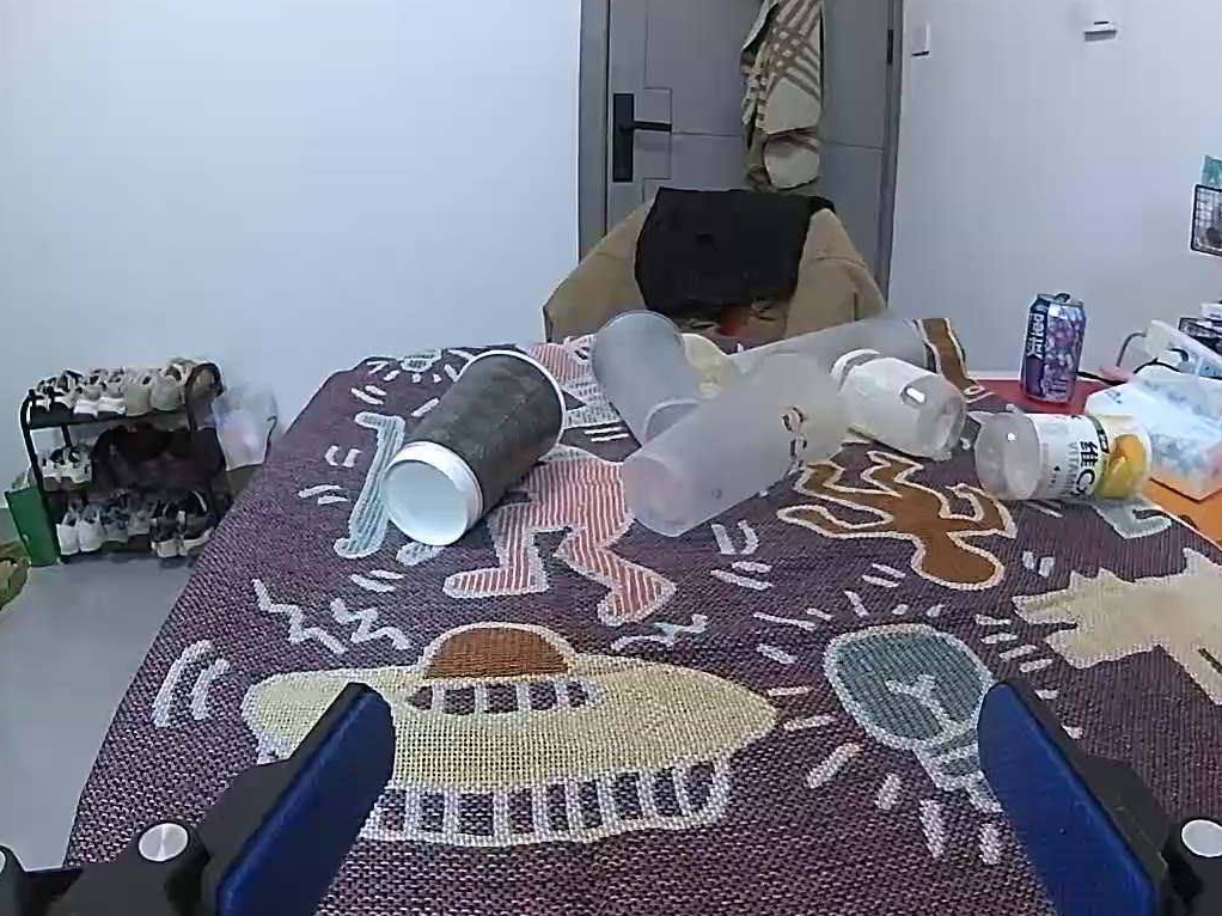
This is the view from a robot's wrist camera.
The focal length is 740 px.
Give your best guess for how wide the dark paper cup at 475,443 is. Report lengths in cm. It's about 7.4 centimeters across.
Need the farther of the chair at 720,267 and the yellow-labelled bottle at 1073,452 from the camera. The chair is more distant.
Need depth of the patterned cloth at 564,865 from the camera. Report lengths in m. Estimated at 0.233 meters.
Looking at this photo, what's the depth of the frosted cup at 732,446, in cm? About 45.8 centimeters from the camera.
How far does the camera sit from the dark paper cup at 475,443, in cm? 43.2 centimeters, roughly.
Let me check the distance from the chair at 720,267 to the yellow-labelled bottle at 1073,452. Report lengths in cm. Straight line: 83.0 centimeters.
